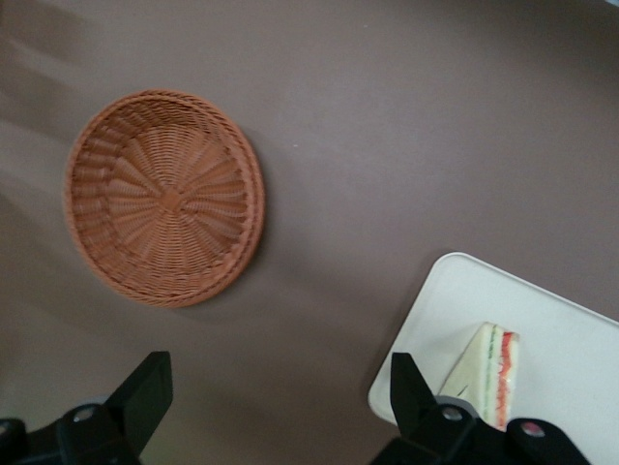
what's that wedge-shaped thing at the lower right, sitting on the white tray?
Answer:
it looks like a triangular sandwich with green and reddish filling.
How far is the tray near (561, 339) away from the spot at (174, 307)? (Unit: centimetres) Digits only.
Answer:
53.2
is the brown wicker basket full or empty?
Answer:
the basket is empty.
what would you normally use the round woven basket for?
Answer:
holding bread, fruit or snacks
